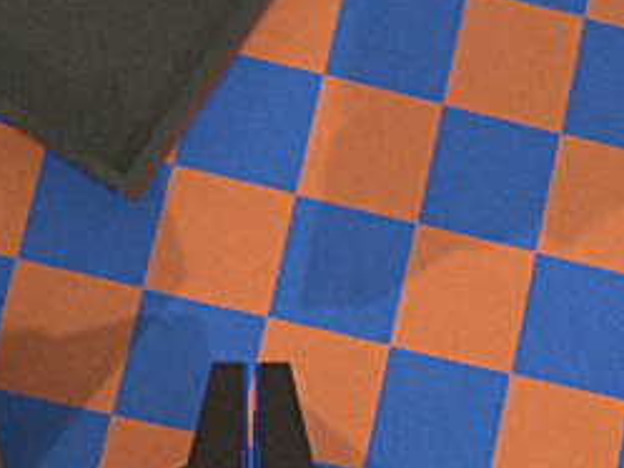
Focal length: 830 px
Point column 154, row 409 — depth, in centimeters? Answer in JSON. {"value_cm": 16.6}
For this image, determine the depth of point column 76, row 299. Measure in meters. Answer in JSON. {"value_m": 0.166}
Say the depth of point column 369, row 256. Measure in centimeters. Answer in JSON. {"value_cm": 17.4}
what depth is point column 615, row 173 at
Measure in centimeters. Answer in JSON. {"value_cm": 18.1}
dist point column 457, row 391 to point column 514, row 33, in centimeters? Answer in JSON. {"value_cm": 7.7}
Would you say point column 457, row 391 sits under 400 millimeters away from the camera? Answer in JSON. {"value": true}
